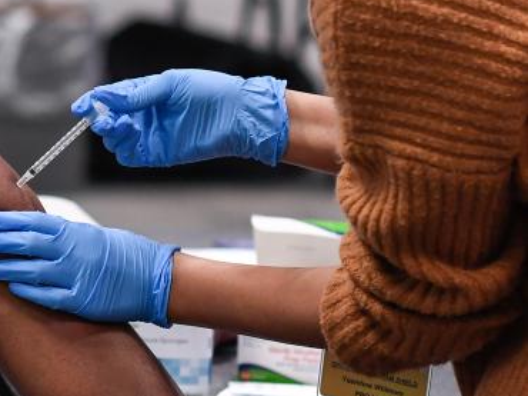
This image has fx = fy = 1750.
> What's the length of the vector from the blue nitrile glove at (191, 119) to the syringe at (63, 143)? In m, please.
Approx. 0.15 meters.
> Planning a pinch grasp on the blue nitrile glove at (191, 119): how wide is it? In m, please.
Approx. 0.08 meters.
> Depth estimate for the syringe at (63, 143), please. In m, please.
Approx. 1.49 meters.
